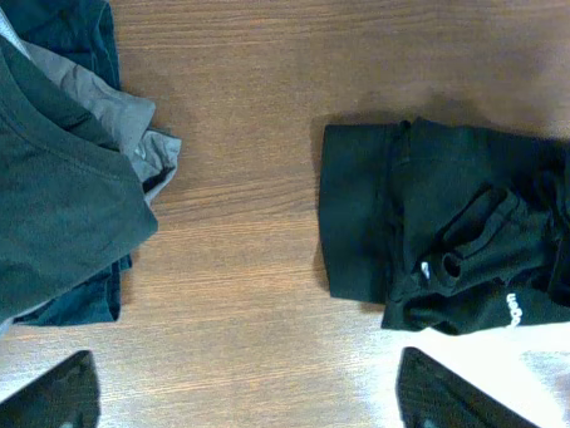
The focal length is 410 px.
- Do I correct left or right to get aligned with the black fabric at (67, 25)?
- left
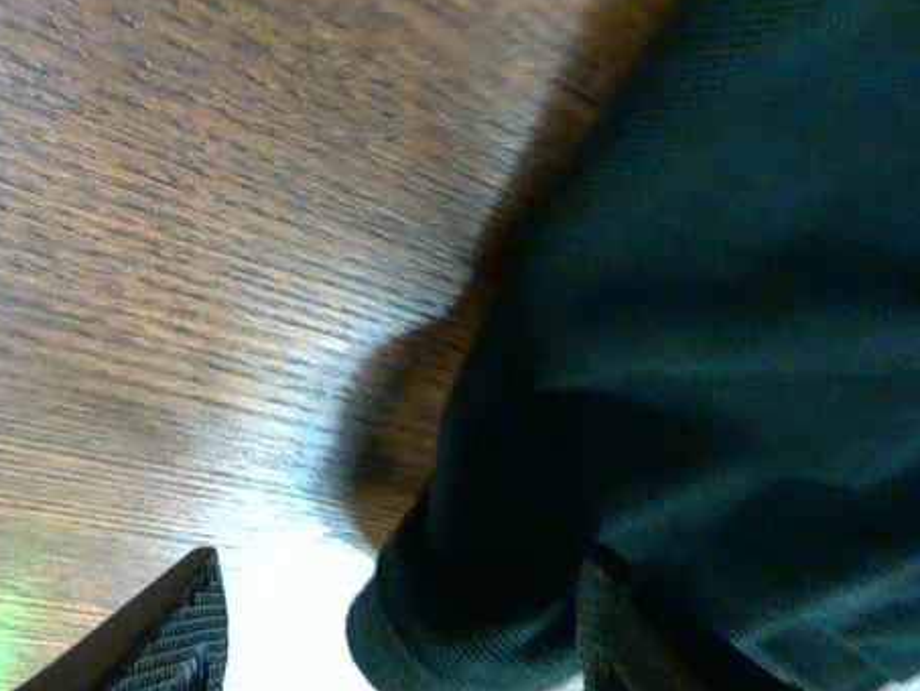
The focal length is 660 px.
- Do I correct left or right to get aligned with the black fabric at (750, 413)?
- right
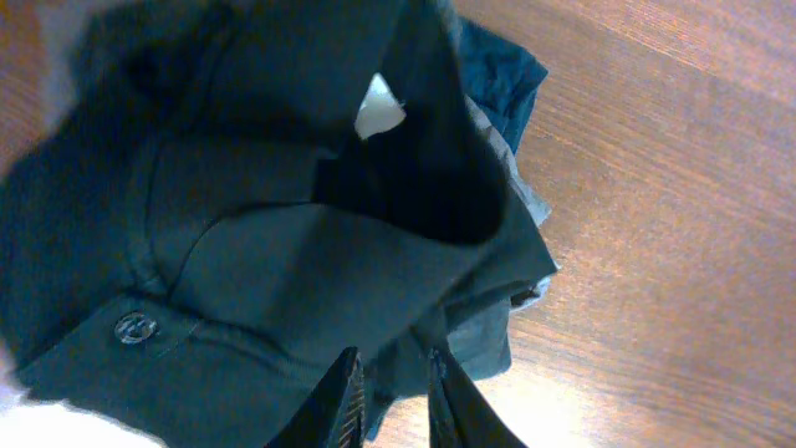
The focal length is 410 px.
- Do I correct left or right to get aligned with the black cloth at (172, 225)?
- left
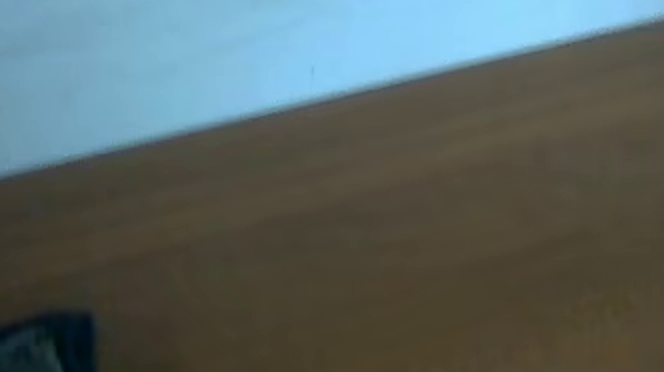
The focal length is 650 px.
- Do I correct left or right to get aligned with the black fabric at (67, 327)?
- left
